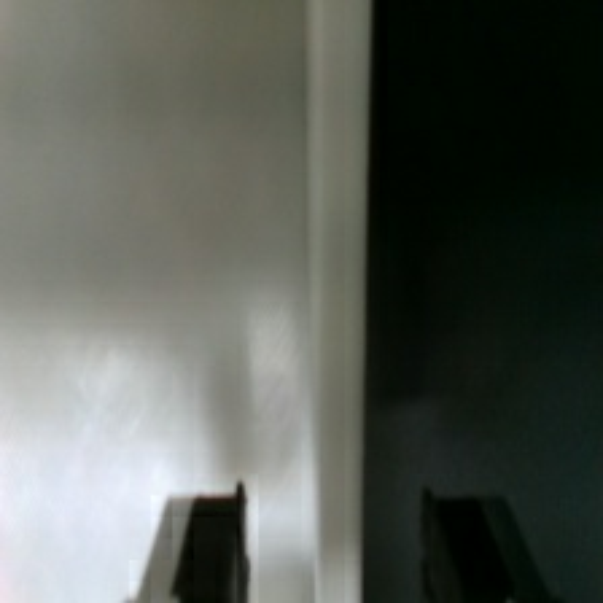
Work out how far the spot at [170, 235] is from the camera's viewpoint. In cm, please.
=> Measured from the camera, the spot at [170, 235] is 9.5 cm away.
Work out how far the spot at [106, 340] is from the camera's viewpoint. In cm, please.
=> Measured from the camera, the spot at [106, 340] is 9.9 cm away.
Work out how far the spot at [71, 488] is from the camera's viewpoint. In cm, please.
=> Measured from the camera, the spot at [71, 488] is 10.6 cm away.
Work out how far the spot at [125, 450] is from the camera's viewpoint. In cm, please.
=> Measured from the camera, the spot at [125, 450] is 10.5 cm away.
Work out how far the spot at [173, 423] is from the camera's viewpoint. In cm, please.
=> Measured from the camera, the spot at [173, 423] is 10.4 cm away.
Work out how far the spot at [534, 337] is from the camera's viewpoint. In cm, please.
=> Measured from the camera, the spot at [534, 337] is 10.6 cm away.
